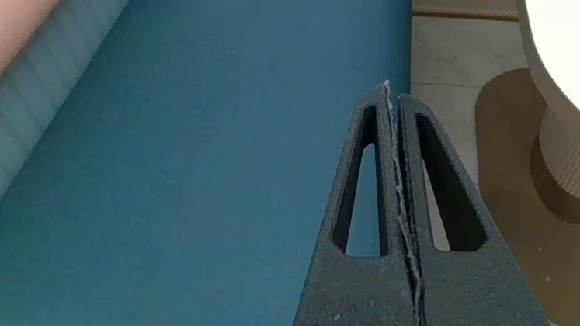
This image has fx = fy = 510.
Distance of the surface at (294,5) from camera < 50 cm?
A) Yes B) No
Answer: B) No
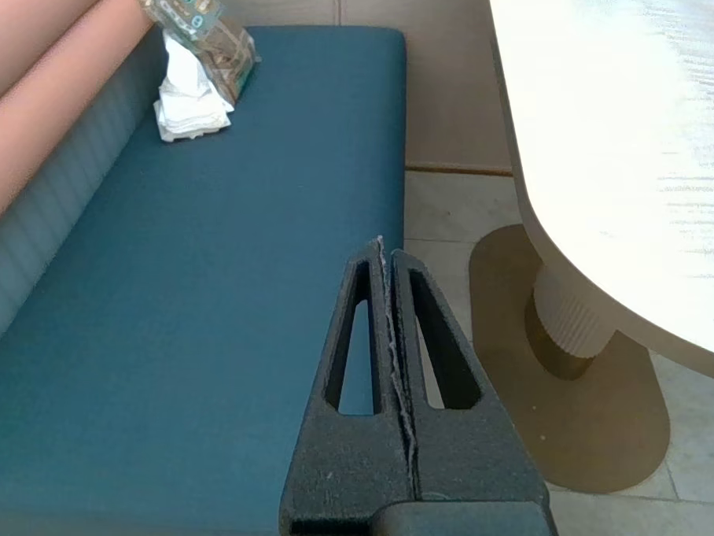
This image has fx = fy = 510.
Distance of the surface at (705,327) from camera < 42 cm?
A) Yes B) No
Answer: A) Yes
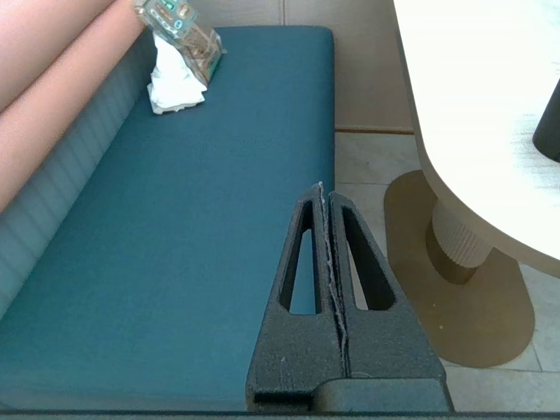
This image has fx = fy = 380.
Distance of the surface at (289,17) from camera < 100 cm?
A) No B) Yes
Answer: A) No
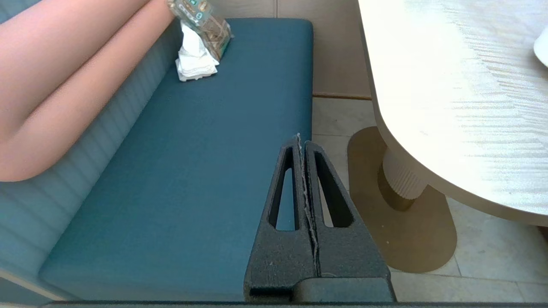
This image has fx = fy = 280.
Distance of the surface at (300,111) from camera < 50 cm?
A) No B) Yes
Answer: A) No
